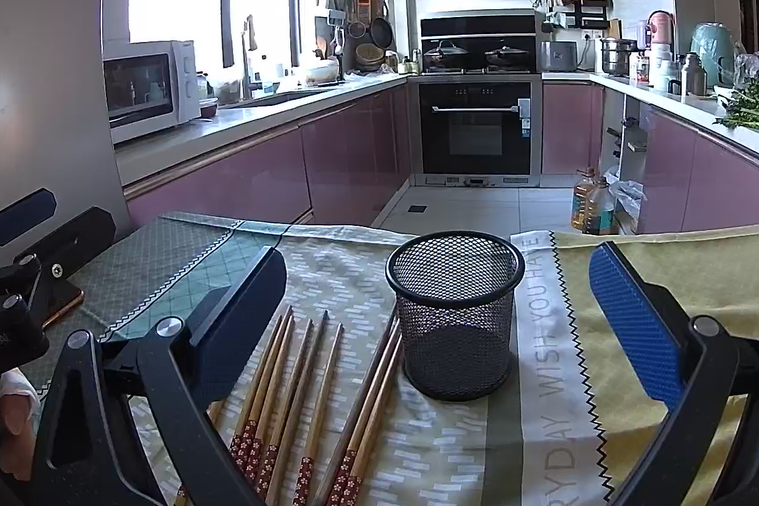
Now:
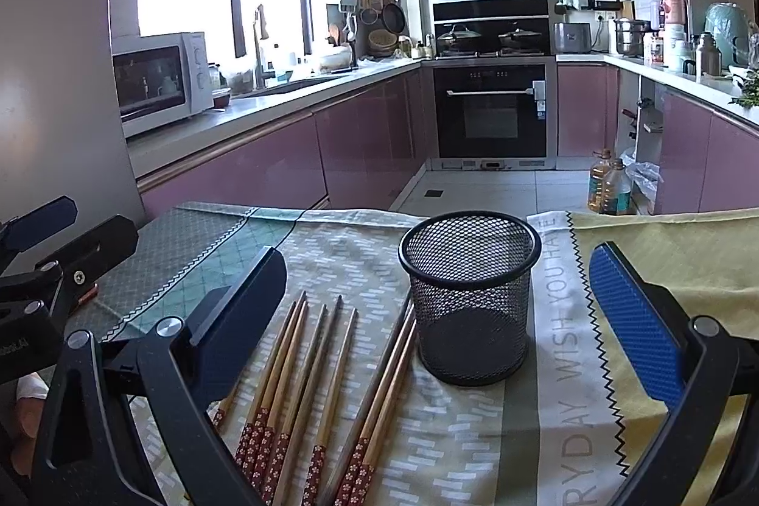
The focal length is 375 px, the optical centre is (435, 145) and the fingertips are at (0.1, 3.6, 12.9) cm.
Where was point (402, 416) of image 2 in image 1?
[388, 429]
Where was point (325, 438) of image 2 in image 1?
[313, 450]
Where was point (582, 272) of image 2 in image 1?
[564, 289]
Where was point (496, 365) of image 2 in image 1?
[480, 380]
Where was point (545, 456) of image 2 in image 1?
[529, 469]
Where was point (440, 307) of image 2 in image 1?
[425, 324]
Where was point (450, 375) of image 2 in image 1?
[434, 391]
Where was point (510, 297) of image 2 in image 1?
[494, 315]
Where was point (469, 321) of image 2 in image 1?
[453, 338]
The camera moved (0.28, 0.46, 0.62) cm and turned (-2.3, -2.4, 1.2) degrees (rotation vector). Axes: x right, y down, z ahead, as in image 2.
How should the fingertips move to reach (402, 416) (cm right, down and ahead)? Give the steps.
Same point in image 1: (388, 429)
Lens distortion: too large to triangulate
Depth ≈ 19.3 cm
Right of the camera ≈ -2.1 cm
Down from the camera ≈ 17.4 cm
Offset = (right, down, depth) - fingertips = (-2.1, 17.4, 19.3) - (0.1, 3.6, 12.9) = (-2.2, 13.8, 6.4) cm
If I closed now, would that point be between the fingertips? no
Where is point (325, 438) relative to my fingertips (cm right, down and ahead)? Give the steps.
Same point in image 1: (313, 450)
Lens distortion: too large to triangulate
Depth ≈ 17.3 cm
Right of the camera ≈ -6.9 cm
Down from the camera ≈ 18.3 cm
Offset = (right, down, depth) - fingertips = (-6.9, 18.3, 17.3) - (0.1, 3.6, 12.9) = (-7.0, 14.7, 4.4) cm
If I closed now, would that point be between the fingertips? no
